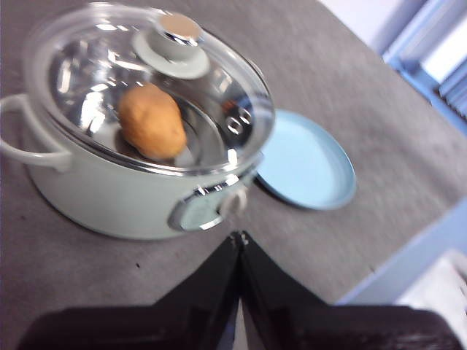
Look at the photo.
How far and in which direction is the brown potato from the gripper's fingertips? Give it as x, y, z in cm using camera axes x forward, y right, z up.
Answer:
(20.7, -9.1, 8.7)
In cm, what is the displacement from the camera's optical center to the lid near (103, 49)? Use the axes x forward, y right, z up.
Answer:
(36.3, -14.8, 13.8)
